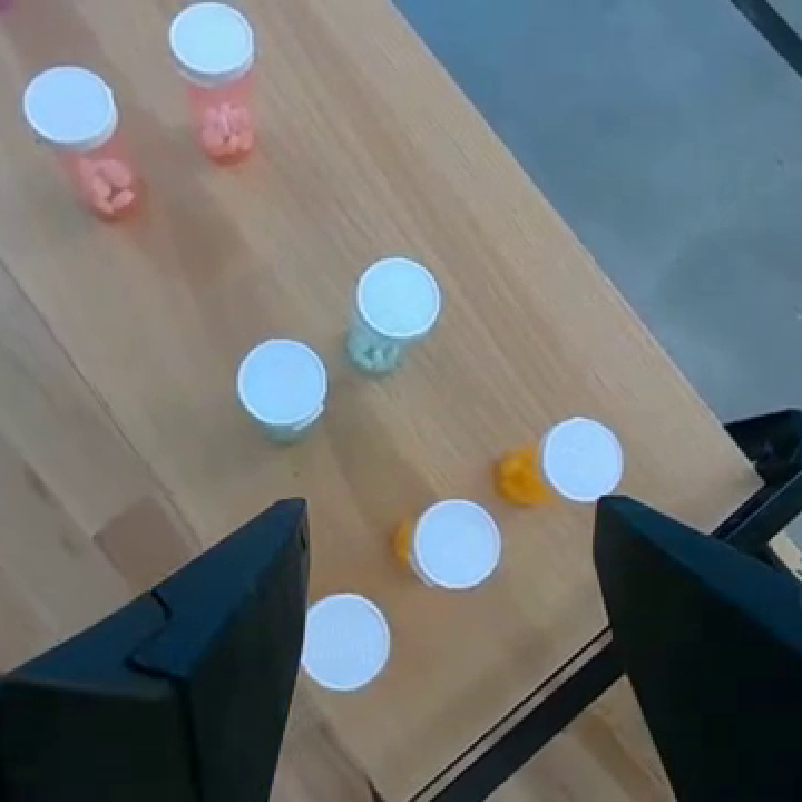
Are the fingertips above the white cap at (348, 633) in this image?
yes

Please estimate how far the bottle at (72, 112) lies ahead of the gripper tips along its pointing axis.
approx. 14.0 cm

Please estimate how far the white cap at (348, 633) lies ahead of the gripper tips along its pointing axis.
approx. 7.2 cm

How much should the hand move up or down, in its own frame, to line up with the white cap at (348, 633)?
down: 7.7 cm

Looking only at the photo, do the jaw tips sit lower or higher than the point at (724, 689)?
higher

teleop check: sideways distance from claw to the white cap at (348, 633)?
left: 2.4 cm

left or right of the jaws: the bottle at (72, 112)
left

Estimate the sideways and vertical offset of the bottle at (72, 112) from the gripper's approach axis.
left: 10.9 cm / up: 6.2 cm

